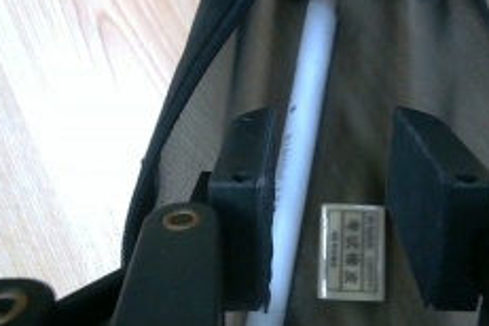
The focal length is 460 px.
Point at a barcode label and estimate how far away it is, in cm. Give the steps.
Pixel: (352, 246)
Edge pixels: (351, 206), (351, 299)
Size in the image = 299 − 206 = 93 px
Physical size ≈ 3.3 cm
Depth = focal length × physical size ÷ size in the image = 460 × 3.3 ÷ 93 = 16.3 cm
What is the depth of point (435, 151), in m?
0.084
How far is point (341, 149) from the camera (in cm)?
17.9
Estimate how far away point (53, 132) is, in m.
0.185
